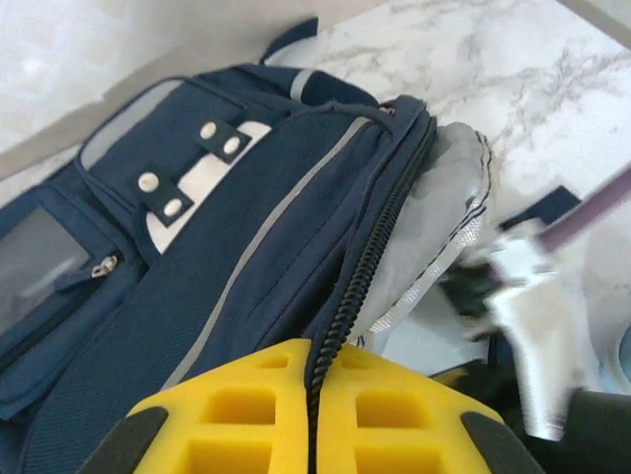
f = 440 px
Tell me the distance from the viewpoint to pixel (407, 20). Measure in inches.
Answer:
20.3
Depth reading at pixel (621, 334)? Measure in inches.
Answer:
12.3
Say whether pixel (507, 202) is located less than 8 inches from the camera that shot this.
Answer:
Nope.
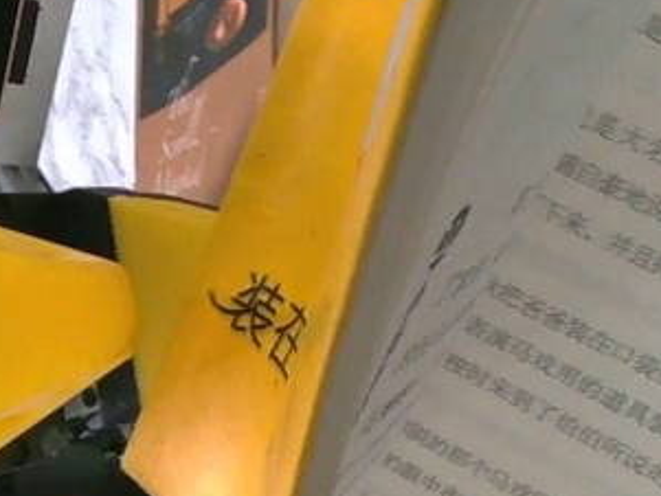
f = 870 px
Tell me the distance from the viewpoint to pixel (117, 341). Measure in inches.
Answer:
5.4
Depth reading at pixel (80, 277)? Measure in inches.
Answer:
5.3
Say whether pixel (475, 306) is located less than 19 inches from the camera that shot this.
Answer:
Yep.
